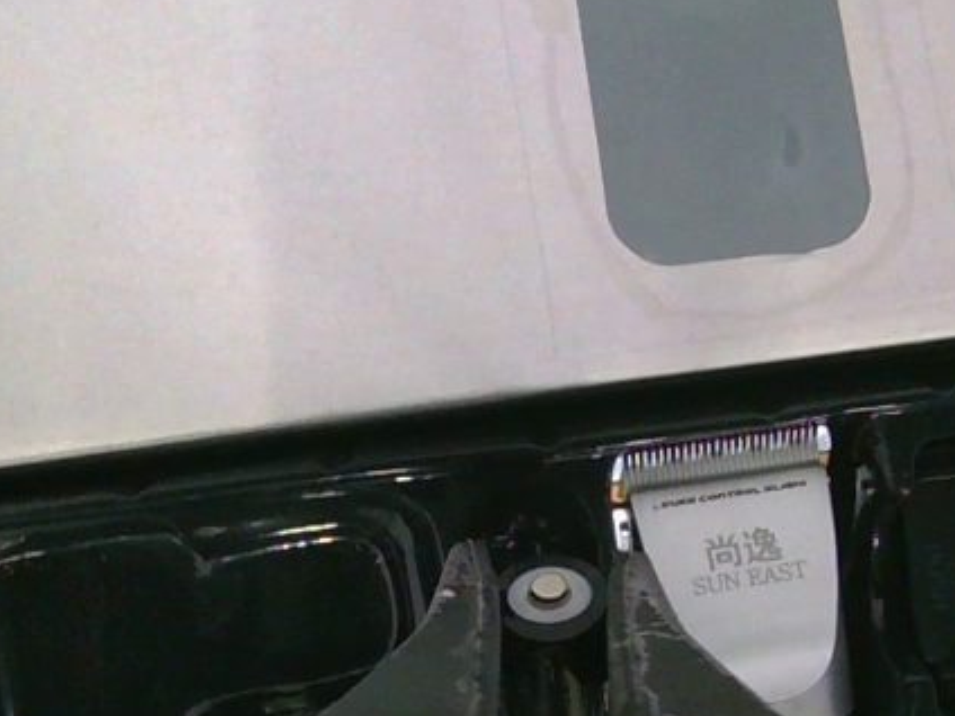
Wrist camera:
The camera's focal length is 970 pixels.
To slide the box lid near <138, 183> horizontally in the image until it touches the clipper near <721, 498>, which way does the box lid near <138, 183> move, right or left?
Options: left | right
right
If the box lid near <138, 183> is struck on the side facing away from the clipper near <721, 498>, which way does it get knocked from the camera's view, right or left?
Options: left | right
right
